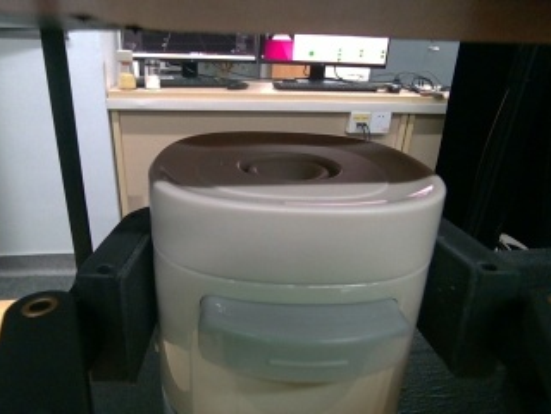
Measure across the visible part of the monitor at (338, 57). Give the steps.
Actual size ~ 59.2 cm
Edge pixels: (260, 57), (386, 57)
Apparent size = 386 - 260 = 126 px
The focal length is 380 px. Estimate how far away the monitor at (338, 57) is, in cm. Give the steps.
Depth = focal length * actual size / apparent size = 380 * 59.2 / 126 = 178.5 cm
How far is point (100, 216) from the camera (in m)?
1.53
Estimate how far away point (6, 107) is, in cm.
132.2
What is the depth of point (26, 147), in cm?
138.2
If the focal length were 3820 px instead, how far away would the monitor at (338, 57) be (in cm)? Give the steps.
Depth = focal length * actual size / apparent size = 3820 * 59.2 / 126 = 1794.8 cm
